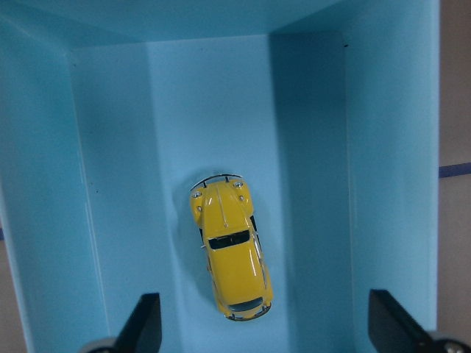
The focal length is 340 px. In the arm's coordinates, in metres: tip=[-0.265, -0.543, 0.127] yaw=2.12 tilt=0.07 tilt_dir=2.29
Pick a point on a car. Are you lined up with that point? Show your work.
Car: at (221, 206)
Where the gripper would land: (245, 249)
Offset right in the picture ≈ -0.017 m
Offset up in the picture ≈ 0.030 m
Picture right, in the arm's axes = (cos(yaw), sin(yaw)) = (cos(2.12), sin(2.12)) = (-0.522, 0.853)
Picture up, in the arm's axes = (-sin(yaw), cos(yaw)) = (-0.853, -0.522)
Move = offset right · picture right + offset up · picture up = -0.017 · (-0.522, 0.853) + 0.030 · (-0.853, -0.522) = (-0.017, -0.030) m
New position = tip + move = (-0.265, -0.543) + (-0.017, -0.030) = (-0.282, -0.573) m
Length of the move = √((-0.017)² + (-0.030)²) = 0.034 m
Lined up (within 0.02 m)? 0.034 ≥ 0.02, so no
